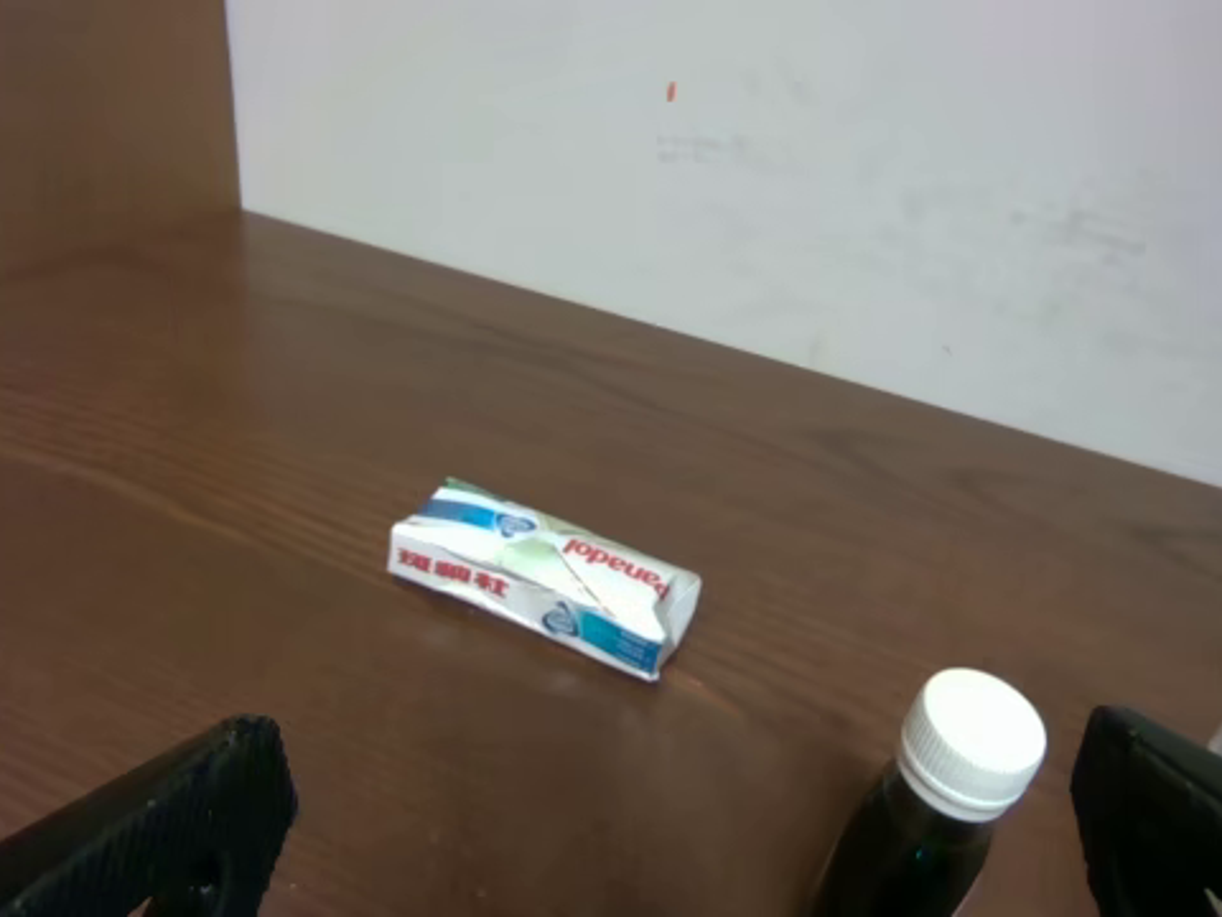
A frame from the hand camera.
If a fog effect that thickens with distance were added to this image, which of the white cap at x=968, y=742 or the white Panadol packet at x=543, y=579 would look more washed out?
the white Panadol packet
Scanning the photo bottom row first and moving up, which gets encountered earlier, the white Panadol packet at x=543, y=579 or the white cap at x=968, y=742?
the white cap
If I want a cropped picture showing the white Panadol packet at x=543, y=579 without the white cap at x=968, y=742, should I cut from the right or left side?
right
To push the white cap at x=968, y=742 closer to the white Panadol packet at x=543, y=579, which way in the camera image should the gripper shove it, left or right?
left
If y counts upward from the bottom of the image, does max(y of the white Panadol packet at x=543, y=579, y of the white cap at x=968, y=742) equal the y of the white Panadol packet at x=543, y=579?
yes
